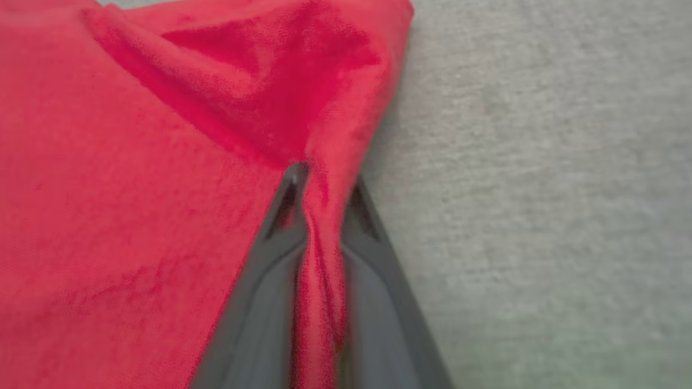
The distance from the camera to the spot at pixel [21, 108] comes out to 0.116 m.
The depth at the spot at pixel [484, 262] is 0.086 m.
The estimated depth of the spot at pixel [659, 221] from the camera is 0.082 m.
In camera coordinates, the spot at pixel [517, 23] has a depth of 0.113 m.
Looking through the camera, the spot at pixel [94, 77] is about 0.116 m away.
